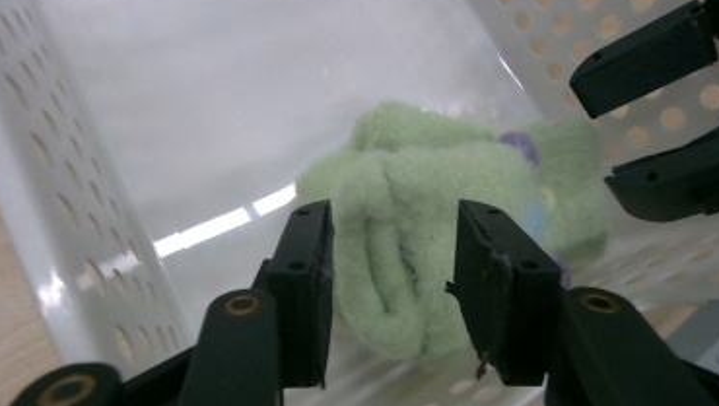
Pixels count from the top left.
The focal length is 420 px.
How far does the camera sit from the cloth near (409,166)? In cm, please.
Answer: 12.1cm
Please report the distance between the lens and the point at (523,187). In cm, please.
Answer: 13.3cm
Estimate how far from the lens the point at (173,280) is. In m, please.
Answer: 0.151m
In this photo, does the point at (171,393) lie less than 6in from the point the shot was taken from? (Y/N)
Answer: Y
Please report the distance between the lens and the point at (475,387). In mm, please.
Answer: 142mm
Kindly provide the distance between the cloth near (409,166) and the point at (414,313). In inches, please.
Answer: 1.7in
